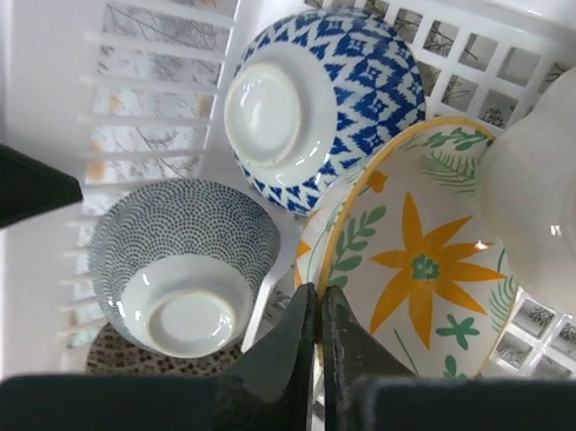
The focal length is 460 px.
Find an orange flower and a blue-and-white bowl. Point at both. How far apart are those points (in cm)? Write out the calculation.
Orange flower: at (430, 266), depth ~ 20.7 cm
Blue-and-white bowl: at (325, 88), depth ~ 20.9 cm
Gap in the image plane ~ 9.3 cm
Depth gap = 20.9 - 20.7 = 0.2 cm
Straight-line distance = sqrt(gap in the image plane**2 + depth gap**2) = sqrt(9.3**2 + 0.2**2) = 9.3 cm
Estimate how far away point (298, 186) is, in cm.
23.0
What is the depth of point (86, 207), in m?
0.256
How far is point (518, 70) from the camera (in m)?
0.207
